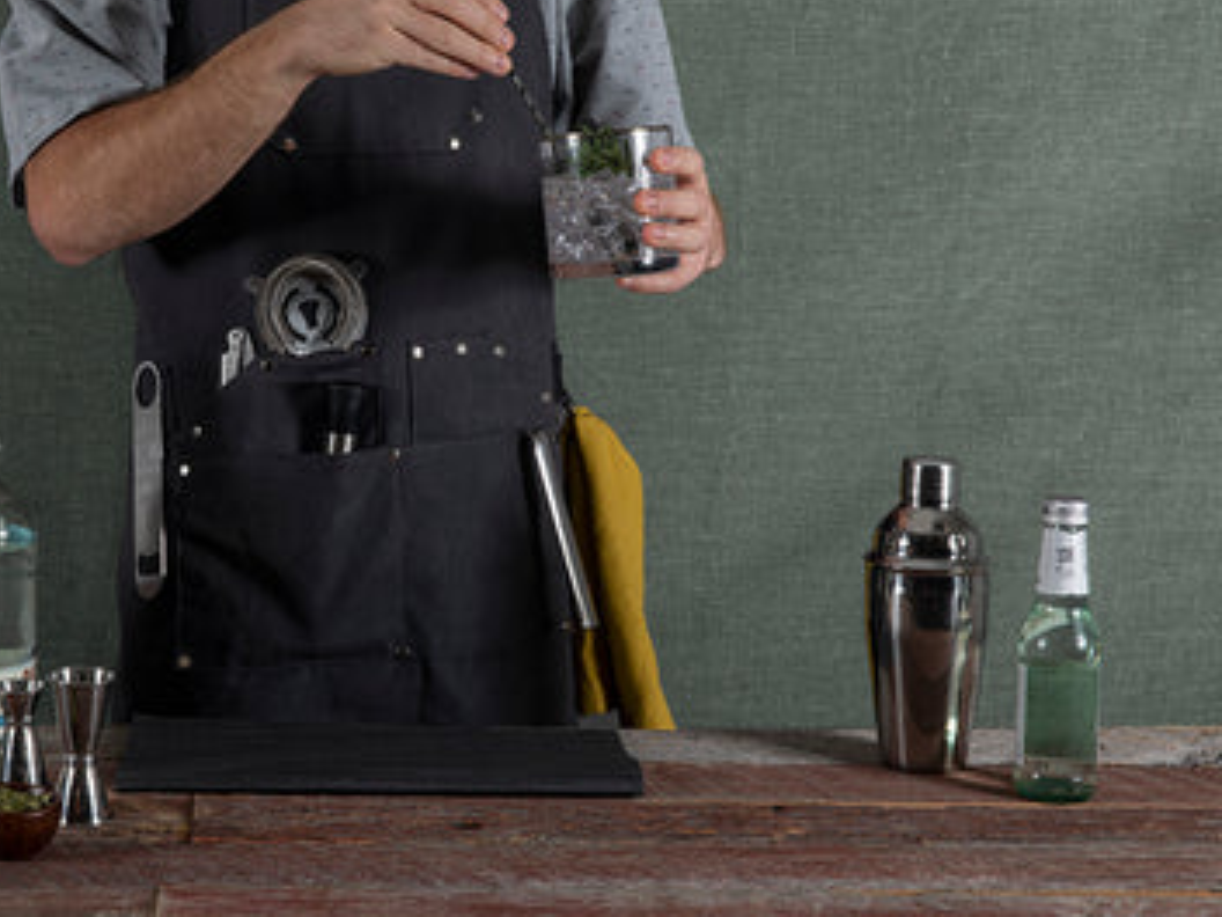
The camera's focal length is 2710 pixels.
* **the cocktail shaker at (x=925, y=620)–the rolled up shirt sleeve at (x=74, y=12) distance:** 0.97 meters
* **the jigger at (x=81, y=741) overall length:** 0.10 meters
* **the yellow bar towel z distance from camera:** 2.47 meters
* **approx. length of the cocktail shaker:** 0.22 meters
